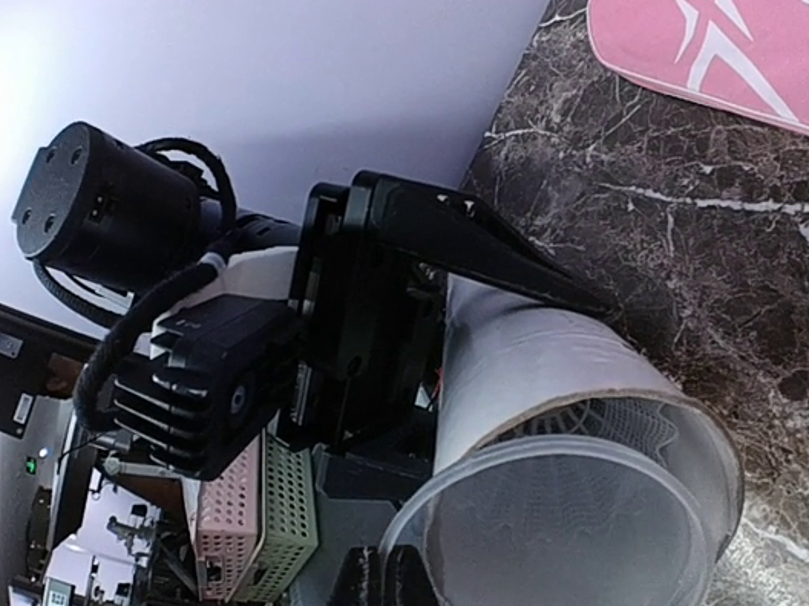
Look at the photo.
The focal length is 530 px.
How far away along the pointing direction is the pink cover at (759, 25) from the gripper fingertips (centimetres)? 25.8 centimeters.
For alignment with the pink cover at (759, 25), how should the TCP move sideways and vertically in the tool frame (centimetres)? Right 26.1 centimeters, up 14.7 centimeters.
